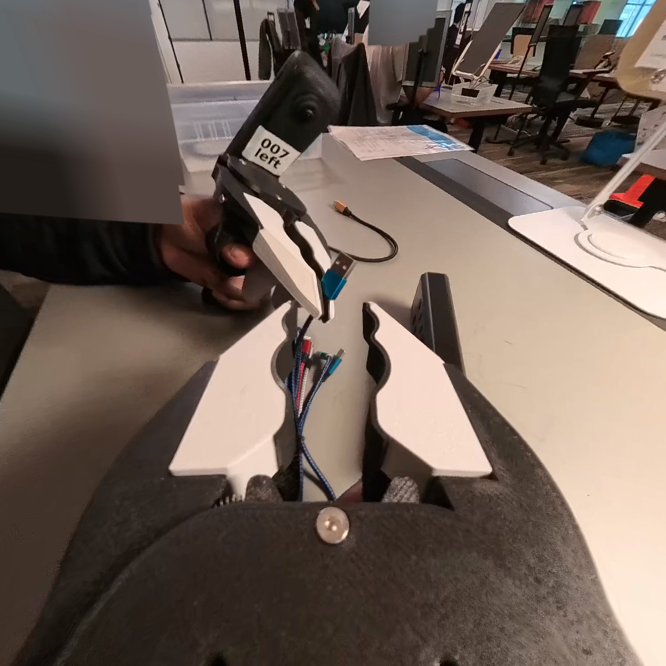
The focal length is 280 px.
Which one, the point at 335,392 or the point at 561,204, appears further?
the point at 561,204

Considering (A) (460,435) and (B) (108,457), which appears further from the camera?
(B) (108,457)

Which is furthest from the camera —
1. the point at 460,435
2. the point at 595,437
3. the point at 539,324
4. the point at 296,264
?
the point at 539,324

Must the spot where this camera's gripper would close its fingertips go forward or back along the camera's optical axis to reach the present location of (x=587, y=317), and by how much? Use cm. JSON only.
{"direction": "forward", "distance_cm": 13.1}

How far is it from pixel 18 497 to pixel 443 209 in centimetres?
54.3

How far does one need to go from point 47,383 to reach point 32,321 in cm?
10.8

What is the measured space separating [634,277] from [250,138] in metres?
0.436

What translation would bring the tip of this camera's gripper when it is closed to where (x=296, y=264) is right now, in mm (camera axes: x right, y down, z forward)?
(-21, -28, 17)

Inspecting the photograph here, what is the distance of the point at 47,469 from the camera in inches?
7.11

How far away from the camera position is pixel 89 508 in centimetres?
5.6

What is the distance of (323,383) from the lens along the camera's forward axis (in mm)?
227

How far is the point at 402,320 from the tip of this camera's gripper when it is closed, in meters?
0.142

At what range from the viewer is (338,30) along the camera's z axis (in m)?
3.496

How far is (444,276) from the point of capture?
24.4cm

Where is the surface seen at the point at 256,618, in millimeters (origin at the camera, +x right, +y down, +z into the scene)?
(-11, 41, 40)

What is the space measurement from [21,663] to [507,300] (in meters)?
0.358

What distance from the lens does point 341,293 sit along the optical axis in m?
0.304

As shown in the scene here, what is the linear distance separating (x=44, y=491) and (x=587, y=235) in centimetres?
60.8

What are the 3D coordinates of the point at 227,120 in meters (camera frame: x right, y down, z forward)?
(-0.184, -0.371, 0.488)

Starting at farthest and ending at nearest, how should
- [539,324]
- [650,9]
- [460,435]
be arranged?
[650,9] > [539,324] > [460,435]

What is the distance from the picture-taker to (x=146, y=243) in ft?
0.858

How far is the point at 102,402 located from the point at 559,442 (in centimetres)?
33.8

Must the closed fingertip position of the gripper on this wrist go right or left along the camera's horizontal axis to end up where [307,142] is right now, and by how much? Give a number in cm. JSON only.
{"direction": "left", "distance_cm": 2.0}

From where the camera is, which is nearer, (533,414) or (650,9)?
(533,414)

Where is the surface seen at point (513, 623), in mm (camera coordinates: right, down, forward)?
(26, 42, 41)

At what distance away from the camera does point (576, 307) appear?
0.294 m

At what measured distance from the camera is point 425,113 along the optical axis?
2032mm
